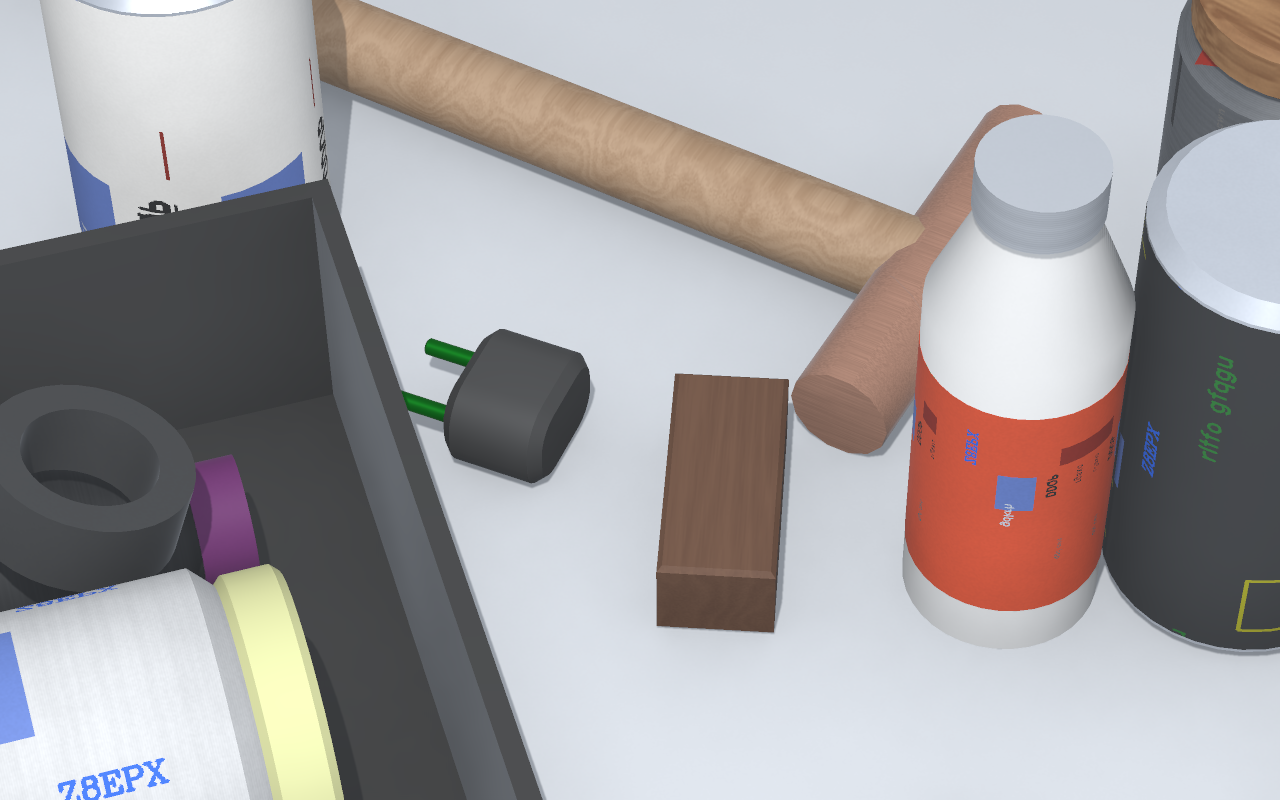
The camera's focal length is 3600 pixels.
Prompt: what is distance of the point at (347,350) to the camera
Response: The photo places the point at (347,350) at a depth of 0.870 meters.

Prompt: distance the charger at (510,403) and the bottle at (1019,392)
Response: From the charger at (510,403) to the bottle at (1019,392) it is 0.148 meters.

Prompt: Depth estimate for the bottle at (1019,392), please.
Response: From the lens, the bottle at (1019,392) is about 0.802 meters away.

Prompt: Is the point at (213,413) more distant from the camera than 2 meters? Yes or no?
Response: No.

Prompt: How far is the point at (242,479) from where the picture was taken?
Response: The estimated depth of the point at (242,479) from the camera is 0.905 meters.

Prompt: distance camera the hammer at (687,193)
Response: Looking through the camera, the hammer at (687,193) is about 0.947 meters away.

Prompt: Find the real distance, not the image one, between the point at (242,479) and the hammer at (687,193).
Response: The distance separating the point at (242,479) and the hammer at (687,193) is roughly 0.141 meters.

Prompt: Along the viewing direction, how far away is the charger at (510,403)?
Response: From the viewpoint of this photo, the charger at (510,403) is 0.892 meters away.

